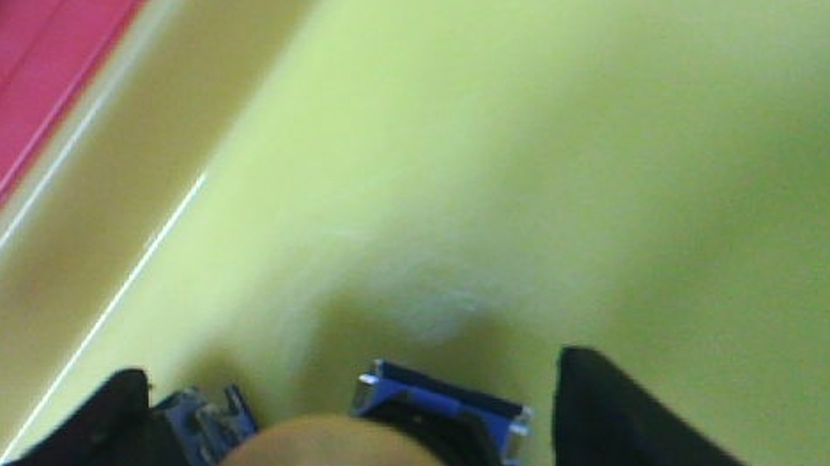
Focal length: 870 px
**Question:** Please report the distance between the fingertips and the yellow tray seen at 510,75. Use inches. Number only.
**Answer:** 3.3

